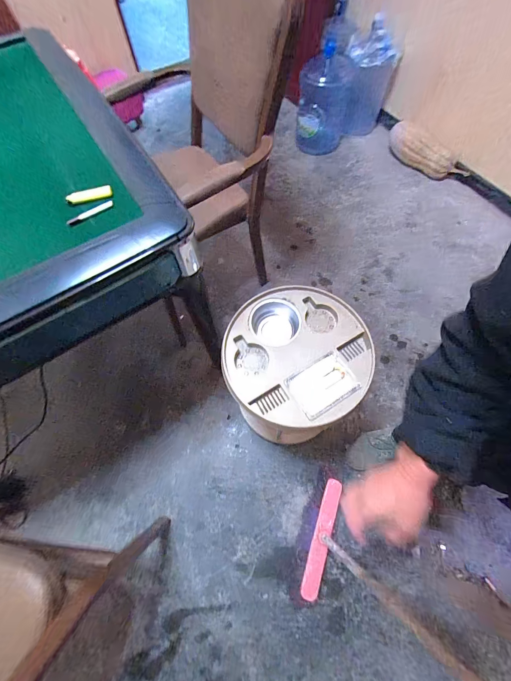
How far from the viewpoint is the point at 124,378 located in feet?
3.87

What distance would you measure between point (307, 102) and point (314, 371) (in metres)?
1.67

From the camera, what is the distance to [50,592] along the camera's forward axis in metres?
0.55

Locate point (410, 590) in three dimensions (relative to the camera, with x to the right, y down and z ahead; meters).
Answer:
(0.485, 0.784, 0.908)

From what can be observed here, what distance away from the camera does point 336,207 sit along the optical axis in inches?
63.52

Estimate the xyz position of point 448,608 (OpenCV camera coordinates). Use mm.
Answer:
(591, 819, 884)

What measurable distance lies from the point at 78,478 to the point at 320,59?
87.38 inches

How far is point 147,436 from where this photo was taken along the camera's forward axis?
112.5 cm

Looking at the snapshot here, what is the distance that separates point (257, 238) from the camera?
1.14 metres

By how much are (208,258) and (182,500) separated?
1.03 meters

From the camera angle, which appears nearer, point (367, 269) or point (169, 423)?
point (169, 423)

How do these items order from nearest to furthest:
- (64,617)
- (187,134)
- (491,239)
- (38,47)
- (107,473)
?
1. (64,617)
2. (38,47)
3. (107,473)
4. (491,239)
5. (187,134)

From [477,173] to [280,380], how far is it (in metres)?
1.78

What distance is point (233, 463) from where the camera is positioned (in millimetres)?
1080

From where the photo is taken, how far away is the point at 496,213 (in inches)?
57.67

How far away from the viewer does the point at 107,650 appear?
848 mm

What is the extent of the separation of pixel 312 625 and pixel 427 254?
1585mm

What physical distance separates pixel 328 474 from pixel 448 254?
3.996ft

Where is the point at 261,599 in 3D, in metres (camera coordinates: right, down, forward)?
(0.018, 0.816, 0.913)

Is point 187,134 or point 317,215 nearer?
point 317,215

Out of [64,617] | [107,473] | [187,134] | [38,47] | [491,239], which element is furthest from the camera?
[187,134]

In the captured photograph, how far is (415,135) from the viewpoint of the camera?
158.0 centimetres

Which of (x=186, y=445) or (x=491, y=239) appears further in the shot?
(x=491, y=239)
